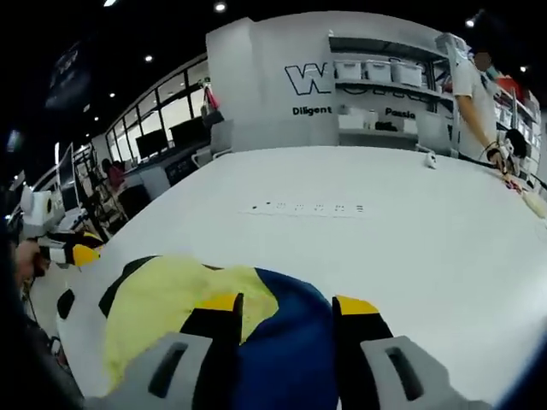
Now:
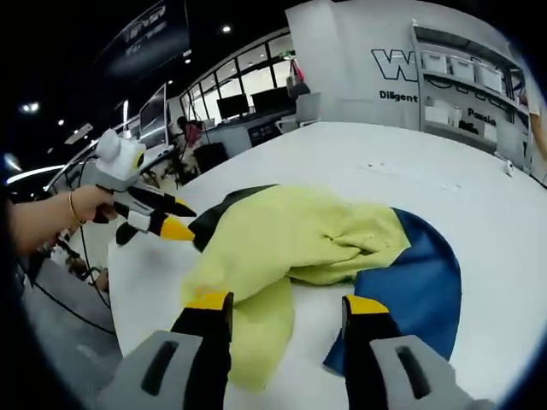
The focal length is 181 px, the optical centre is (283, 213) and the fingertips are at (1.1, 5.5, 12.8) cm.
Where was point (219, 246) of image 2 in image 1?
[114, 330]
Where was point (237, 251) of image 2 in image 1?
[125, 335]
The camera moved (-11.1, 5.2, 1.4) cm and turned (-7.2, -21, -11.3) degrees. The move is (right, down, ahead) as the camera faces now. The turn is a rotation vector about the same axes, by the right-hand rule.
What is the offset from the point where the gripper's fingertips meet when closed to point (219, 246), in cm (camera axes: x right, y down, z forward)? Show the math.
In image 1: (114, 330)
Lens distortion: too large to triangulate
Depth by eye ≈ 18.8 cm
Right of the camera ≈ -7.1 cm
Down from the camera ≈ 3.6 cm
Offset = (right, down, depth) - fingertips = (-7.1, 3.6, 18.8) - (1.1, 5.5, 12.8) = (-8.2, -1.9, 6.0) cm
Between the fingers? no
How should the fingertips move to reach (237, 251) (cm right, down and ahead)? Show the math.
In image 1: (125, 335)
Lens distortion: too large to triangulate
Depth by eye ≈ 17.6 cm
Right of the camera ≈ -4.7 cm
Down from the camera ≈ 3.8 cm
Offset = (right, down, depth) - fingertips = (-4.7, 3.8, 17.6) - (1.1, 5.5, 12.8) = (-5.8, -1.7, 4.8) cm
Between the fingers? no
